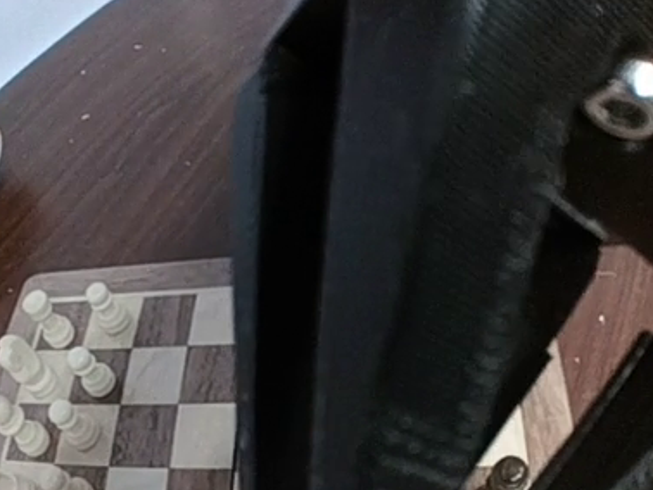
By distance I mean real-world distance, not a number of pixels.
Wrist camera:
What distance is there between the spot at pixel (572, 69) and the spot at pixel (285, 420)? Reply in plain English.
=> That's roughly 5 cm.
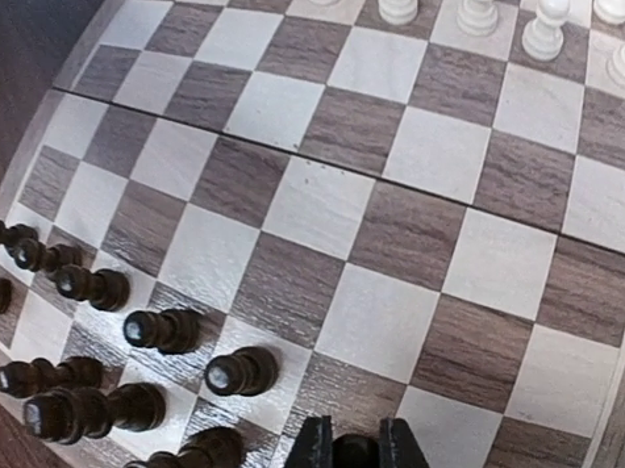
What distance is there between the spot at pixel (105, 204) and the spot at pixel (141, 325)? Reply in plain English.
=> That's roughly 7 cm.
